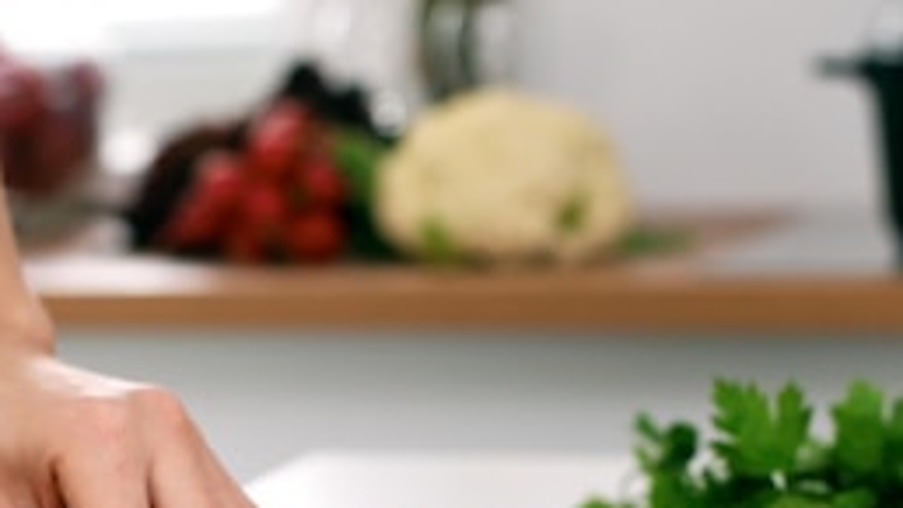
So how far is the cauliflower seen at 502,183 from point 365,341?
[A] 0.4 ft [B] 0.3 ft
A
Measure point 873,306 to point 477,131, straight line.
[A] 1.7 ft [B] 1.0 ft
B
the depth at the cauliflower?
[A] 4.0 ft [B] 38.9 ft [C] 8.5 ft [D] 18.2 ft
C
What's the camera depth reading for point 421,432?
[A] 18.5 ft [B] 8.5 ft
B
What distance separates point 477,131 from the camera?
[A] 1.0 ft [B] 2.1 ft [C] 8.6 ft [D] 4.2 ft
C
How far away does point 365,341 sit from the point where this was shot?
[A] 14.8 ft [B] 4.8 ft [C] 8.5 ft [D] 26.0 ft
C
Camera distance of point 873,306?
[A] 3.5 ft [B] 5.3 ft [C] 7.9 ft
C
